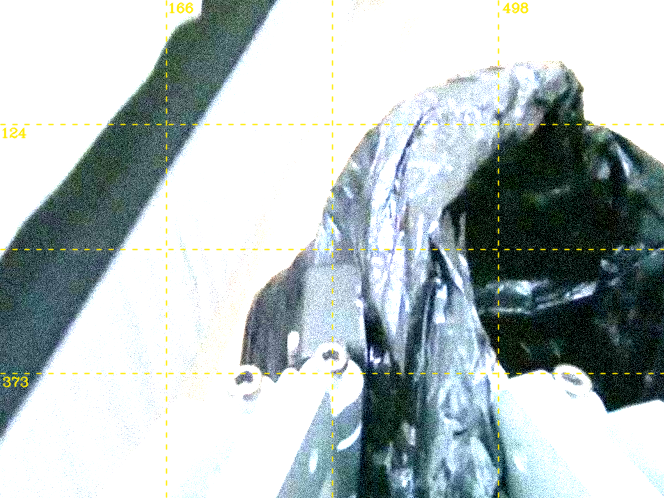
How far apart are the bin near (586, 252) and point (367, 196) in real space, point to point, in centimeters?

12.5

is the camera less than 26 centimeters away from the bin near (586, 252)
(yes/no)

yes

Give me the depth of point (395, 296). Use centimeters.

10.3

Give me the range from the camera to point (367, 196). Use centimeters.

12.0

